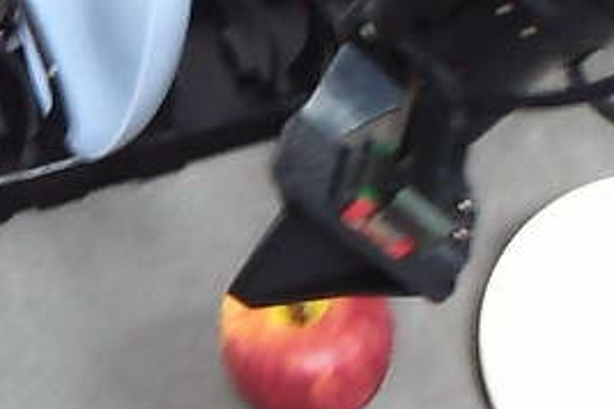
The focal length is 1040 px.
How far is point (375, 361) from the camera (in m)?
0.419
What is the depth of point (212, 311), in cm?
48.1
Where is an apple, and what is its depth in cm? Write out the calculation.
Position in the image: (307, 359)
Edge pixels: (223, 360), (389, 362)
Size in pixels = sqrt((389 - 223)**2 + (362 - 360)**2) = 166 px
True size ~ 6.6 cm
Depth = focal length * true size / size in pixels = 1040 * 6.6 / 166 = 41.3 cm
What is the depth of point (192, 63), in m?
0.566
